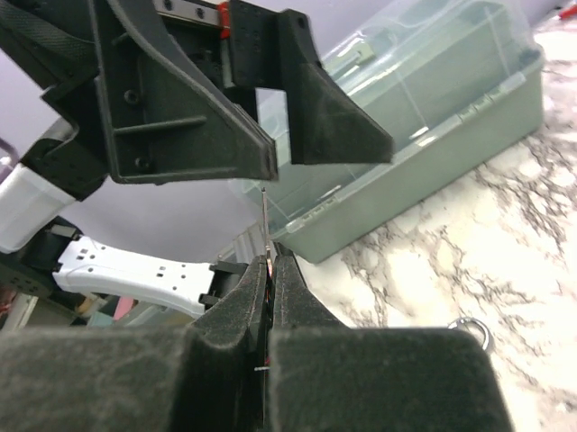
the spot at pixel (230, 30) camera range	21 cm.
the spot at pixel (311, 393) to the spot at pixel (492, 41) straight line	49 cm.
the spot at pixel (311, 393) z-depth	3 cm.
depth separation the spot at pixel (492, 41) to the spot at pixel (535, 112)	6 cm.
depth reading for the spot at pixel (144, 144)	17 cm.
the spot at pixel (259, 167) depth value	13 cm.
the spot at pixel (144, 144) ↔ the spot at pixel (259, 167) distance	7 cm.
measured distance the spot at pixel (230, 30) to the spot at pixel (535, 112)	44 cm.
